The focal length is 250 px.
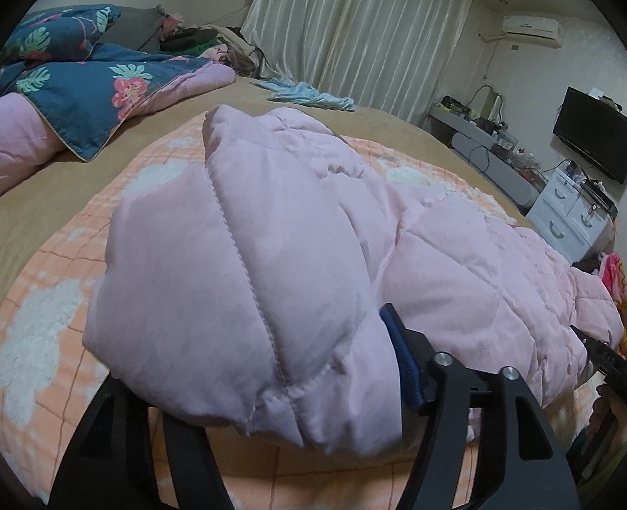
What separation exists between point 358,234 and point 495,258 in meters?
0.113

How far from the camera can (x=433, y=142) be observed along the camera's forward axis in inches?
46.74

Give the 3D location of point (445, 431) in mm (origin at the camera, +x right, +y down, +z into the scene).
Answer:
(34, 46, 45)

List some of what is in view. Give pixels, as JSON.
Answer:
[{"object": "orange-and-white checked blanket", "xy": [53, 336]}, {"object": "blue floral quilt", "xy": [85, 91]}]

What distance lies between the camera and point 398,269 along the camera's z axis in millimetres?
124

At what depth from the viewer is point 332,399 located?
0.068 meters

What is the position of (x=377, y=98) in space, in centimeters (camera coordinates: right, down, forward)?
(70.5, -172.4, 228.9)

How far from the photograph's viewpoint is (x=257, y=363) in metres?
0.061

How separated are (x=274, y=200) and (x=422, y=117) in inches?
122.87

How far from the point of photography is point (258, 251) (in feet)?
0.217

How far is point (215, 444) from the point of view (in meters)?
0.109

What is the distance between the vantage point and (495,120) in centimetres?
177.8

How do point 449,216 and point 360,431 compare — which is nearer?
point 360,431

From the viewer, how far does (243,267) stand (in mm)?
64

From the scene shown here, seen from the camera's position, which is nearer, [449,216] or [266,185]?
[266,185]

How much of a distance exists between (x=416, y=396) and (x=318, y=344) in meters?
0.036

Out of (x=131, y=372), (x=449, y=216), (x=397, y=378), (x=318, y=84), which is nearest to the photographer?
(x=131, y=372)

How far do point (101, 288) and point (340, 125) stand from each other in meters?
0.876
